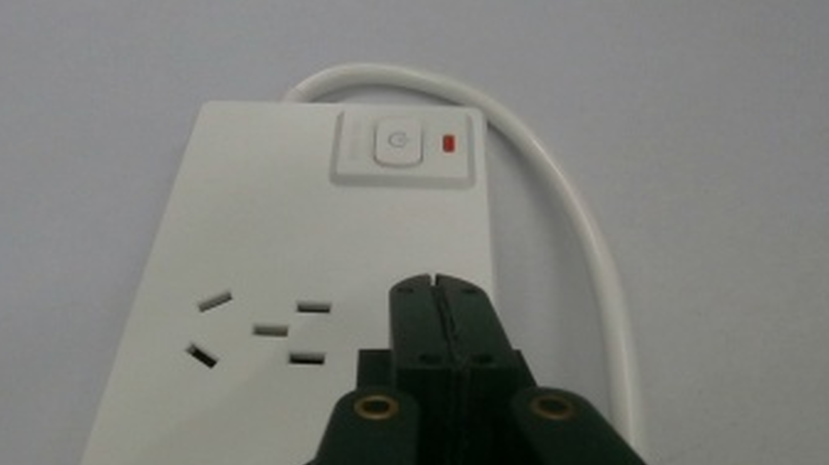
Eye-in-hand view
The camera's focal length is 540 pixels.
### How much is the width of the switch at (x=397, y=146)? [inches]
Approx. 0.5 inches.

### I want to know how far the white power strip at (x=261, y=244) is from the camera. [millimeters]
Approx. 133 millimeters.

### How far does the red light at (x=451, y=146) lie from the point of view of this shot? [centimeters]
Approx. 14.8 centimeters.

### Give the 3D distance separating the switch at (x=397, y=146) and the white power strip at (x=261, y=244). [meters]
Approx. 0.046 meters.

